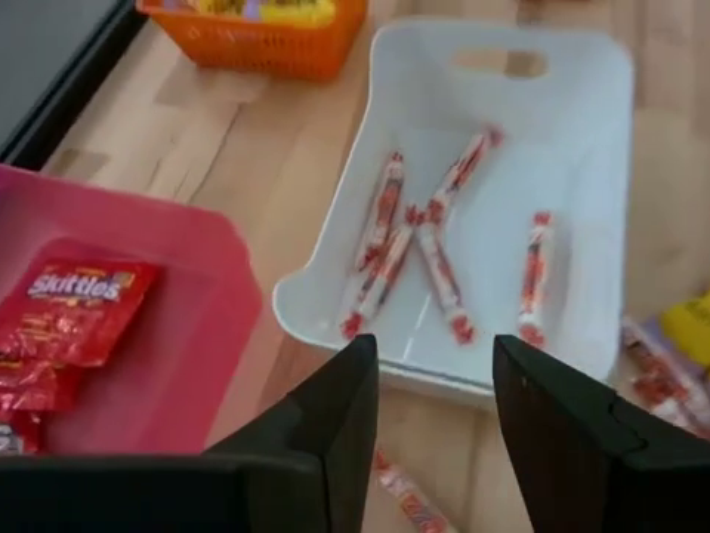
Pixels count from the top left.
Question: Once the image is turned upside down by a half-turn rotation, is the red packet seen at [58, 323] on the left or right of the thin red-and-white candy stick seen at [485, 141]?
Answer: right

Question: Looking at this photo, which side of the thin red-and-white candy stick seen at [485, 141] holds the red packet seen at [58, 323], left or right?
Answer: left

